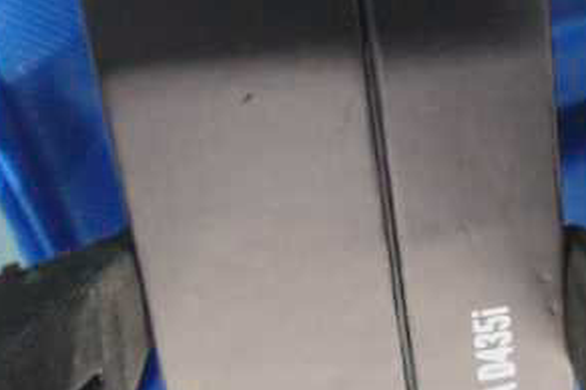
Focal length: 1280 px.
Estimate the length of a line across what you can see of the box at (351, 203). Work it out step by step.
Physical size ~ 4.8 cm
Opposite edges: (134, 219), (556, 189)
Size in pixels = sqrt((556 - 134)**2 + (219 - 189)**2) = 423 px
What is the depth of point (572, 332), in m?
0.15
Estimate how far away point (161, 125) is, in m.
0.14
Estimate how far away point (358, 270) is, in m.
0.15
